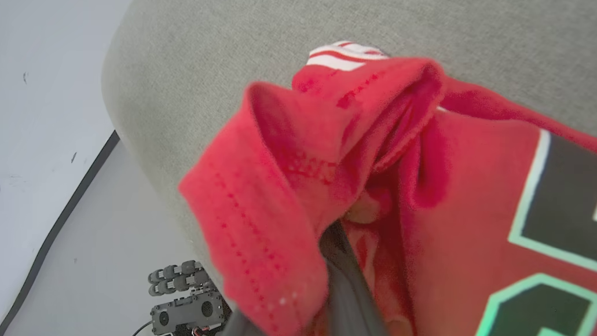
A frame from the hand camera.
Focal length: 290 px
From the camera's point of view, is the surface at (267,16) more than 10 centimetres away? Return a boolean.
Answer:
true
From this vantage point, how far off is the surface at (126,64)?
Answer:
32.1 centimetres
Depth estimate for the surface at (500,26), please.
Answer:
14.3 centimetres
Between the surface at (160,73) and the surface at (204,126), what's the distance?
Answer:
9.3 centimetres
